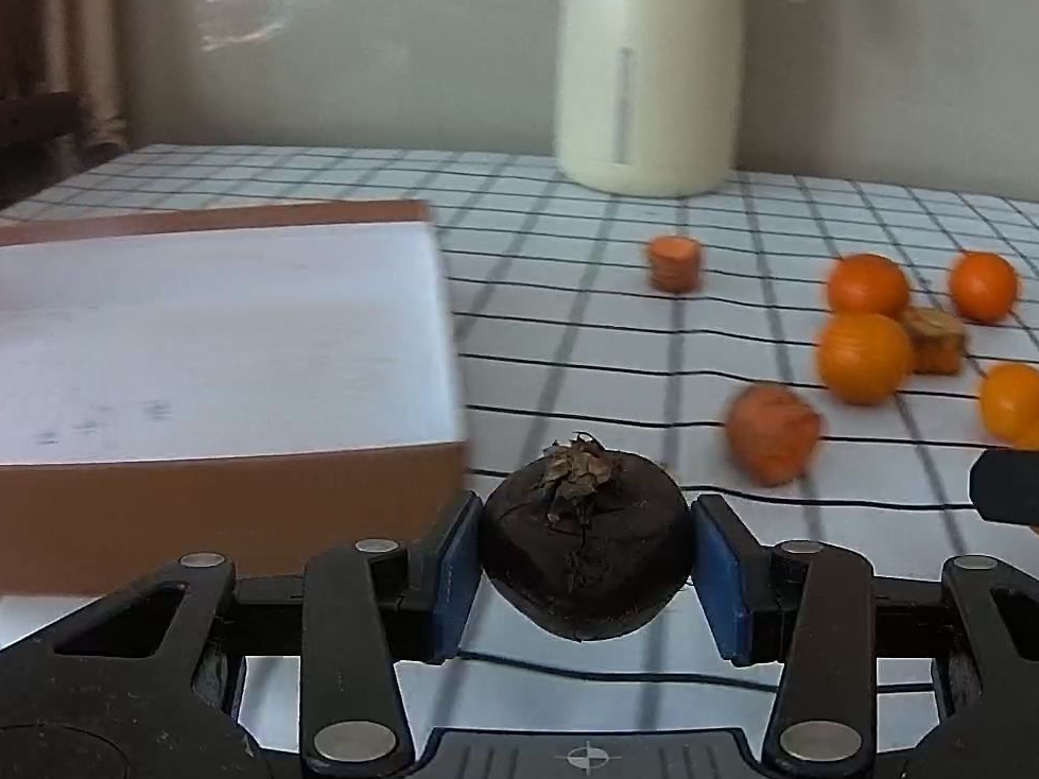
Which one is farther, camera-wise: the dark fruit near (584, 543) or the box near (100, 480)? The box
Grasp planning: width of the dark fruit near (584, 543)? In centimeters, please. About 3.6cm
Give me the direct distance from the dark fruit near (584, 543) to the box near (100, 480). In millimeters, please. About 128mm
